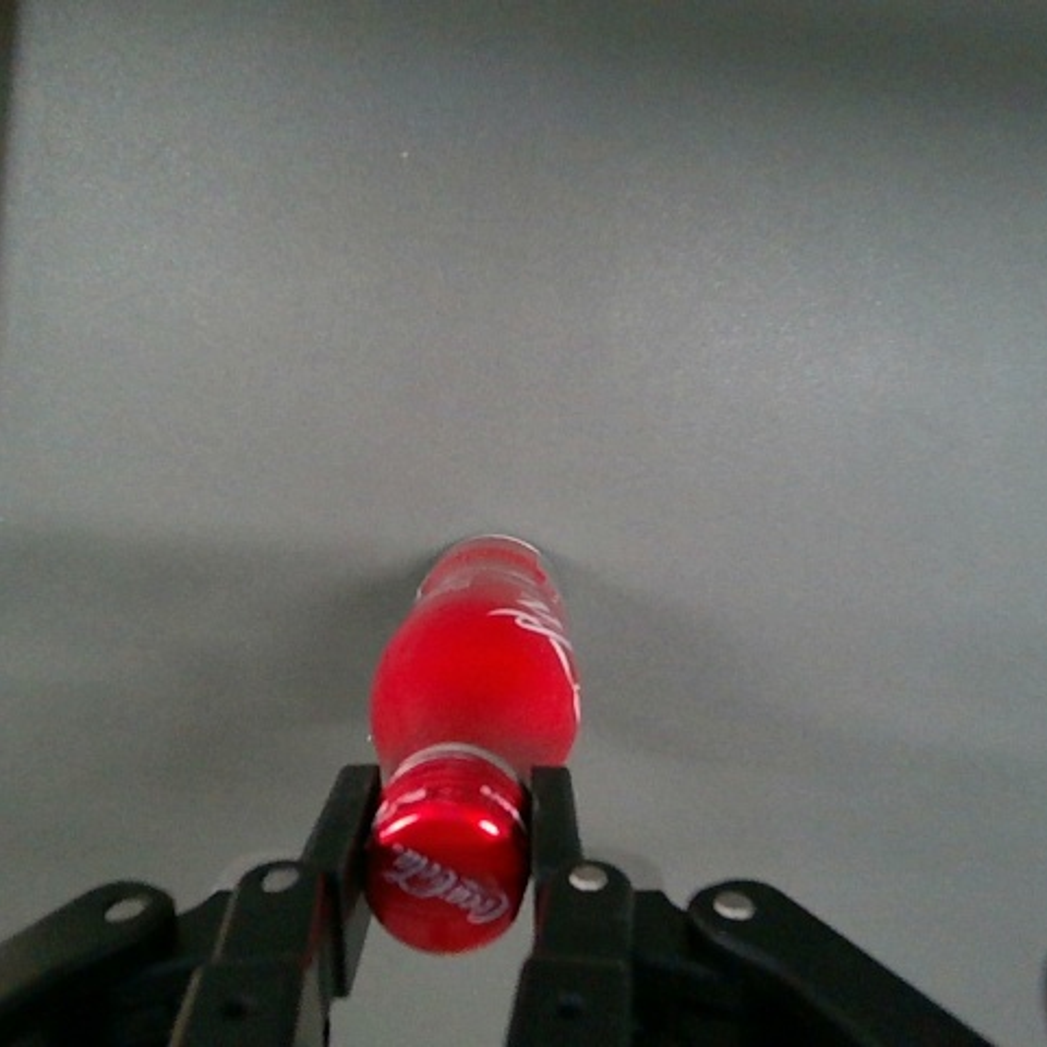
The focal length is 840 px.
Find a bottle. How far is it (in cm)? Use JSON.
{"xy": [474, 692], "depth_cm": 17.4}
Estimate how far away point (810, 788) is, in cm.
32.4
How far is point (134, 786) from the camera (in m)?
0.325
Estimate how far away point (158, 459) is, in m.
0.307
